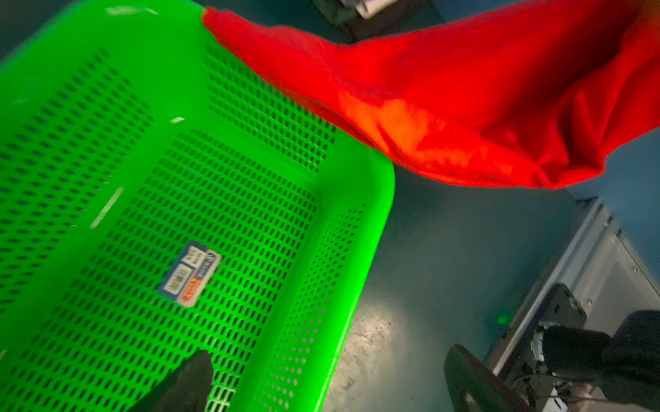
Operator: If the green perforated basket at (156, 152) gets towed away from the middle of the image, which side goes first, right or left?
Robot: Left.
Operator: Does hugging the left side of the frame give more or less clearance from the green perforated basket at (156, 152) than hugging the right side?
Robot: Less.
